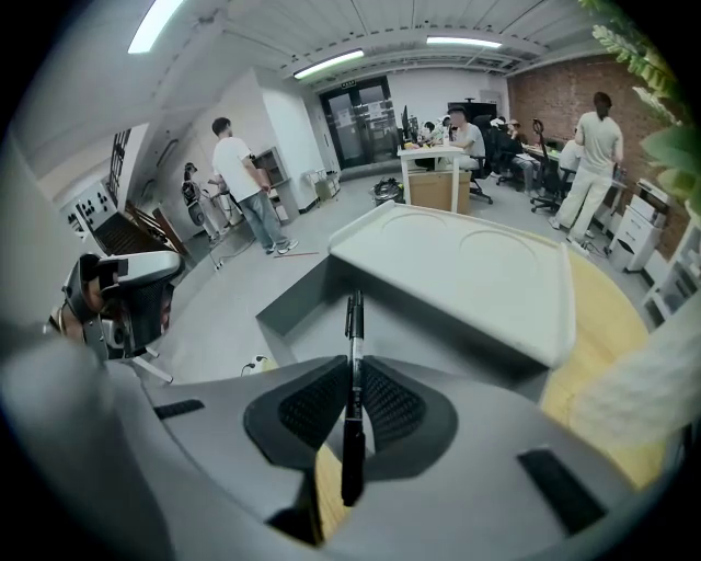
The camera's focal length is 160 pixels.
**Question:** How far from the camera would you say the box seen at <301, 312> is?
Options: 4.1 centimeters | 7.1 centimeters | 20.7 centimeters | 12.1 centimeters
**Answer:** 20.7 centimeters

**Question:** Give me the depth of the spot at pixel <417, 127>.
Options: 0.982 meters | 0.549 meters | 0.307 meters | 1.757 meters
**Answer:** 1.757 meters

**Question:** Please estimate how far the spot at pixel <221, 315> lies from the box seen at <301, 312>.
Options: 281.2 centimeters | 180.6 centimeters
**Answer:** 180.6 centimeters

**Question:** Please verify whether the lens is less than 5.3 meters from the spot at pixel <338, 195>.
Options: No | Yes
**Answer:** Yes

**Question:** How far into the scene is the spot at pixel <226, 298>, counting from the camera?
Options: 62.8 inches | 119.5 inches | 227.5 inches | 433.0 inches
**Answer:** 62.8 inches

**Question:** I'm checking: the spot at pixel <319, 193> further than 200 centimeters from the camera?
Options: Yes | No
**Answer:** Yes

